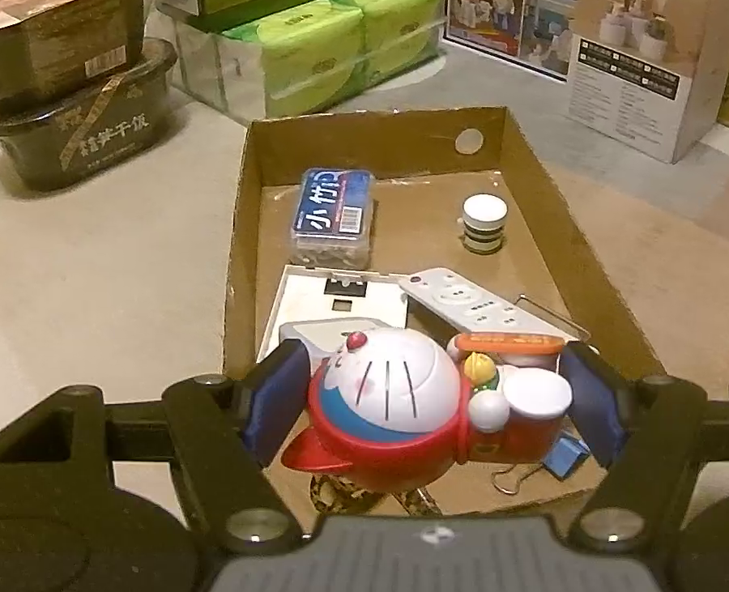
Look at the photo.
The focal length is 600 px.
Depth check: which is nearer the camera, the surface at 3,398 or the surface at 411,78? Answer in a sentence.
That's the surface at 3,398.
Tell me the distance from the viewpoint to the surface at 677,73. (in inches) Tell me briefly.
17.8 in or so.
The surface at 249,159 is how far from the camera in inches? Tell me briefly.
Close to 17.0 in.
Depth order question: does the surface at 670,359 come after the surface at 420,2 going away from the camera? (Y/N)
N
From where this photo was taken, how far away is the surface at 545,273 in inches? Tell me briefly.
Roughly 16.3 in from the viewpoint.
